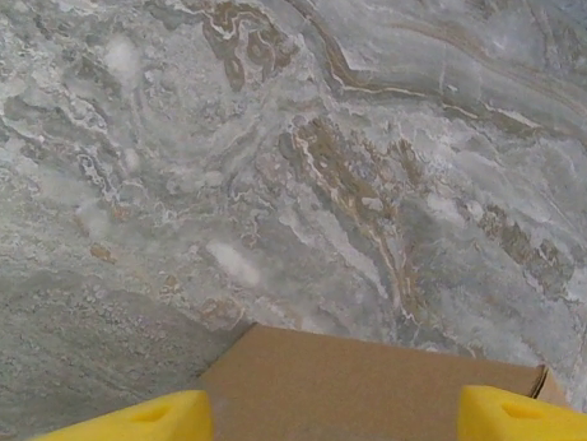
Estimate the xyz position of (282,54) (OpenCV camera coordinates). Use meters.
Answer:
(-0.006, -0.093, 0.283)

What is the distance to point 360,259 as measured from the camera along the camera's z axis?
0.976 feet

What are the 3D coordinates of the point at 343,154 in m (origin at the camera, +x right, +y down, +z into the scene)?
(0.030, -0.039, 0.298)

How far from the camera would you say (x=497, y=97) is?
375 millimetres

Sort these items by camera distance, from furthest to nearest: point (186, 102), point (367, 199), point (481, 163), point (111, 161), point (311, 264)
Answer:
point (481, 163) → point (367, 199) → point (311, 264) → point (186, 102) → point (111, 161)

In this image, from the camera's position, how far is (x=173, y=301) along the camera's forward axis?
24.1 cm

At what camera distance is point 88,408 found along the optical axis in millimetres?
219

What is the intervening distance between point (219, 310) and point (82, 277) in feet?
0.215

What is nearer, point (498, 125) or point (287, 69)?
point (287, 69)

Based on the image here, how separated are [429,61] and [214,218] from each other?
19.3cm

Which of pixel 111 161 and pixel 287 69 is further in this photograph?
pixel 287 69

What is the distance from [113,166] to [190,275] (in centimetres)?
6.2

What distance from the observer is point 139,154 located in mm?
239

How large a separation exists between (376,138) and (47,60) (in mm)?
182

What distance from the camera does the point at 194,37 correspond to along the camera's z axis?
0.846ft

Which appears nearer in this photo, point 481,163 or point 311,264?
point 311,264

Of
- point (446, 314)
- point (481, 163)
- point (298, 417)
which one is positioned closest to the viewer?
point (298, 417)

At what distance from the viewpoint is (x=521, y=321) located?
1.204ft

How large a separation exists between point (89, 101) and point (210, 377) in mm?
137

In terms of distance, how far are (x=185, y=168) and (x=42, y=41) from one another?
8.1 centimetres

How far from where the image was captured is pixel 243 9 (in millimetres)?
273

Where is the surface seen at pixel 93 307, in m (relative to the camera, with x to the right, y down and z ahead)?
(-0.087, 0.038, 0.224)

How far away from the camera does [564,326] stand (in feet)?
1.291
